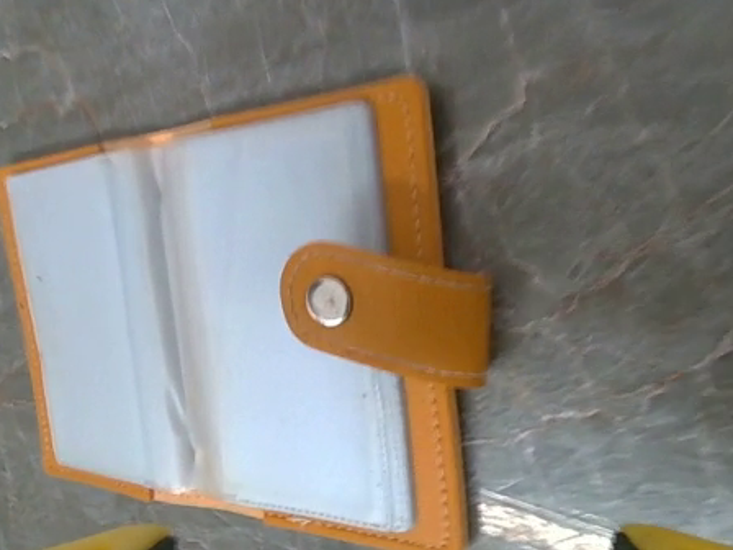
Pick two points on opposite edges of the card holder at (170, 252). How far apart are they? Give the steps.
Physical span ≈ 10.3 cm
Edges: (220, 118), (294, 527)
Span in the image = √((294 − 220)² + (527 − 118)²) = 416 px
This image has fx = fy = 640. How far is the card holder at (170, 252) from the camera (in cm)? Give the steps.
Distance from the camera = focal length × physical span ÷ span in the image = 640 × 10.3 ÷ 416 = 15.8 cm
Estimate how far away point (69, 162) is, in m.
0.181
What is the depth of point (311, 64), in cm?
14.3
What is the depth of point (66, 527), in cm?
23.2
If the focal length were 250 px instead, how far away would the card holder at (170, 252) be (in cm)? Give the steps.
Distance from the camera = focal length × physical span ÷ span in the image = 250 × 10.3 ÷ 416 = 6.2 cm
